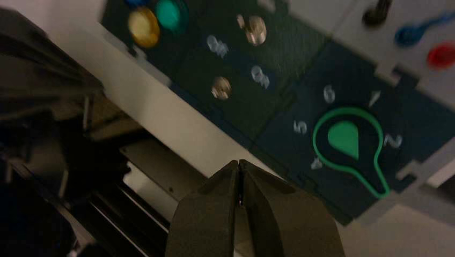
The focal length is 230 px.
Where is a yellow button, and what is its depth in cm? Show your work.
Position in the image: (142, 22)
Endpoints: (131, 34), (157, 21)
Size in pixels = √((157 - 131)² + (34 - 21)²) = 29 px
Actual size ≈ 3.0 cm
Depth = focal length × actual size / size in pixels = 230 × 3.0 / 29 = 23.8 cm
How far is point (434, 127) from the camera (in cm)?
16.2
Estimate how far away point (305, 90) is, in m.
0.189
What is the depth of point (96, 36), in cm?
36.8
